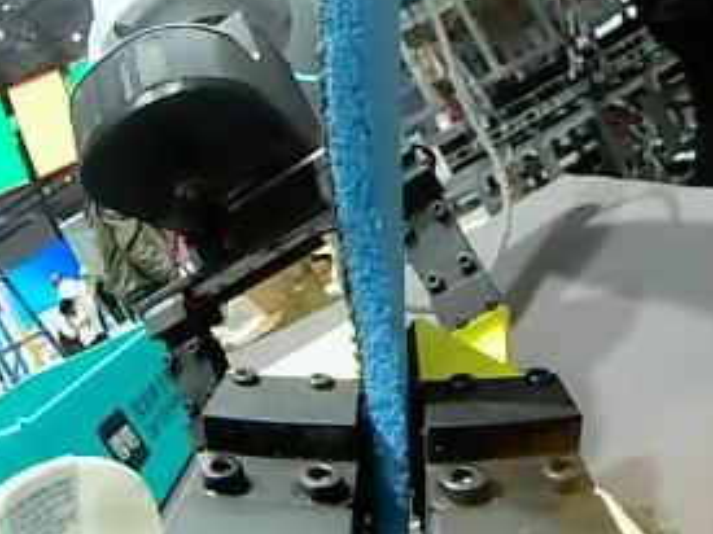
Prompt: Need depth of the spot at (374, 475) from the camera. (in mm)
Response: The spot at (374, 475) sits about 88 mm away.

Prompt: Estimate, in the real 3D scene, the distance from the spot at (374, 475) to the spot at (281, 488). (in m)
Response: Approximately 0.02 m.

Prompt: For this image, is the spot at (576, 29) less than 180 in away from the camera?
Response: yes

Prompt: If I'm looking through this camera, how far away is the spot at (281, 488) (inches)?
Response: 3 in or so.

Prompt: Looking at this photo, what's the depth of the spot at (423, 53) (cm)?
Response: It's 220 cm away.

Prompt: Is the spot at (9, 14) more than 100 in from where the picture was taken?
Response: yes

